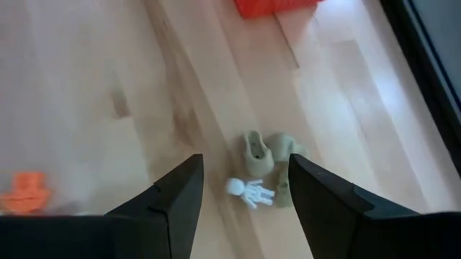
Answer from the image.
Is the orange trinket seen at 27,188 right of the gripper or left of it?
Left
